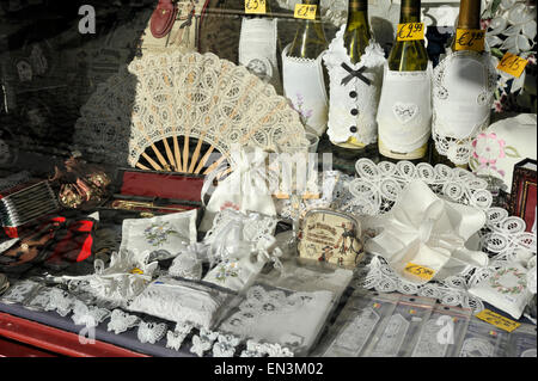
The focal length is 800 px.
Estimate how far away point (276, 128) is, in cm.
120.7
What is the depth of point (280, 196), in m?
1.199
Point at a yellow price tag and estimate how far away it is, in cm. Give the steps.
Position in the image: (497, 320)
Edges: (477, 313), (518, 326)
Size in pixels = sqrt((518 - 477)^2 + (326 - 313)^2) = 43 px
Physical size ≈ 5.2 cm
Depth = focal length * physical size / size in pixels = 800 * 5.2 / 43 = 96.7 cm
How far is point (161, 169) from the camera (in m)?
1.288
